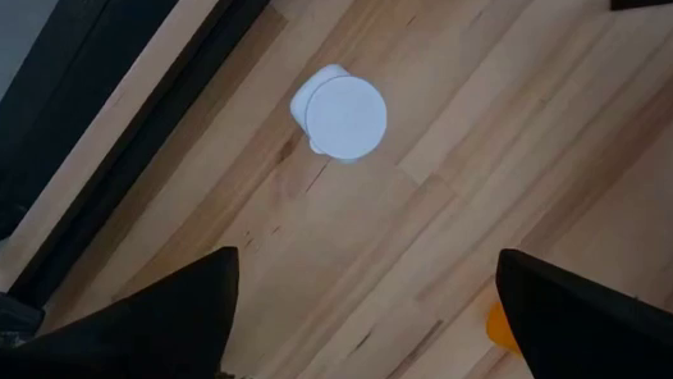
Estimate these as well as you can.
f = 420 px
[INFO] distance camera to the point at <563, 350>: 3.2 inches
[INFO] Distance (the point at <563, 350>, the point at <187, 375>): 2.9 inches
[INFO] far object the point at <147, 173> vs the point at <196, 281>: the point at <147, 173>
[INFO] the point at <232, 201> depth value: 11.1 inches
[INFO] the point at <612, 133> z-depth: 11.9 inches
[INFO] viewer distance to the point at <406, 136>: 11.3 inches
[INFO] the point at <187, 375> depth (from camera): 3.0 inches
